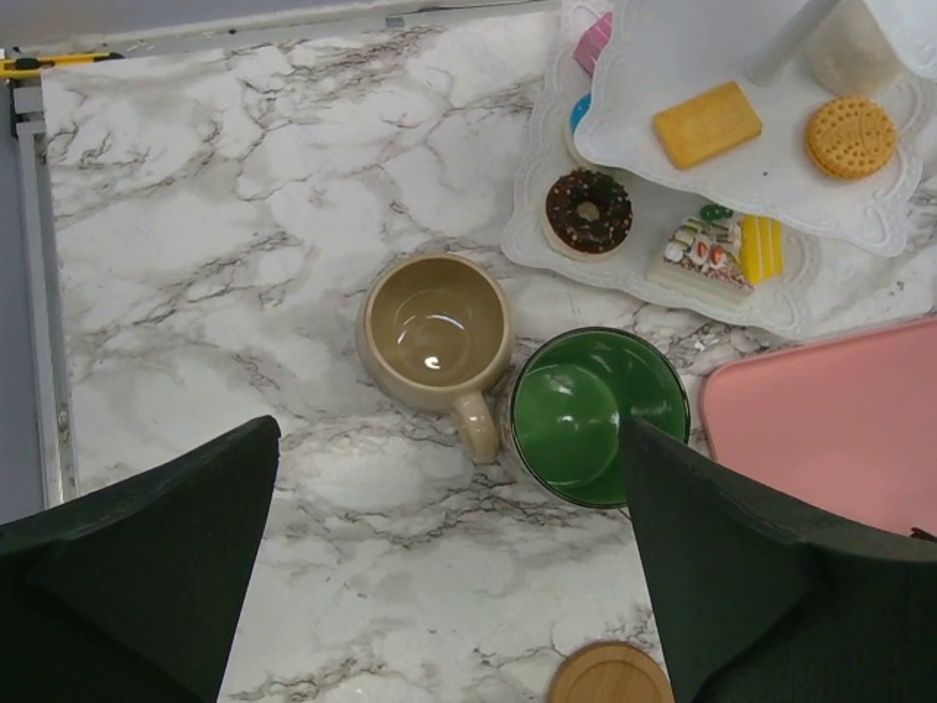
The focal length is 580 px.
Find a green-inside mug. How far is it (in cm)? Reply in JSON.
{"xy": [593, 377], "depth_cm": 39.3}
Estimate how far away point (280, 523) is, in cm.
39.7
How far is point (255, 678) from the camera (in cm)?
37.9
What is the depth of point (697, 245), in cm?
41.2
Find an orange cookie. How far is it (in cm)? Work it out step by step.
Pixel: (851, 132)
Opposite edges: (815, 162), (887, 114)
Span in pixels = √((887 − 815)² + (162 − 114)²) = 87 px
True span ≈ 4.9 cm
Distance from the camera = focal length × true span / span in pixels = 580 × 4.9 / 87 = 32.7 cm
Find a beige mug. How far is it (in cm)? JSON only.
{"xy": [434, 336], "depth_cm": 41.1}
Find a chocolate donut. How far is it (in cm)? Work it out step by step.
Pixel: (587, 204)
Opposite edges: (557, 180), (620, 243)
Span in pixels = √((620 − 557)² + (243 − 180)²) = 89 px
True span ≈ 6.6 cm
Distance from the camera = focal length × true span / span in pixels = 580 × 6.6 / 89 = 43.0 cm
